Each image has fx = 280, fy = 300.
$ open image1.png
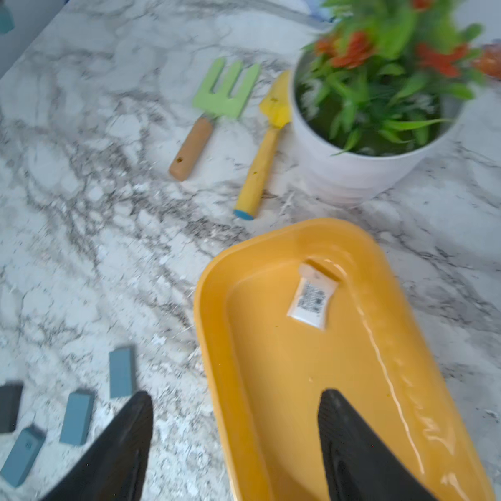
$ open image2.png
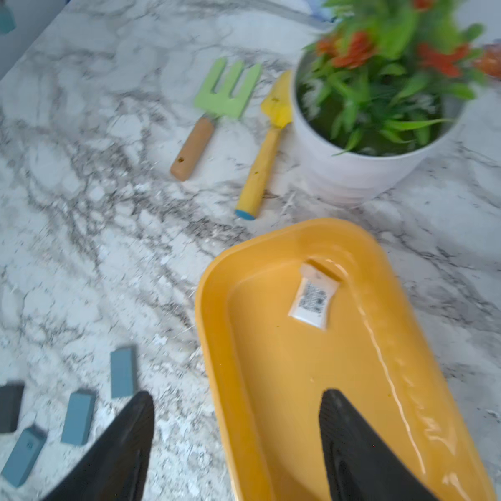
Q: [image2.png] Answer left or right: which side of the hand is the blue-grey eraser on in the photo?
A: left
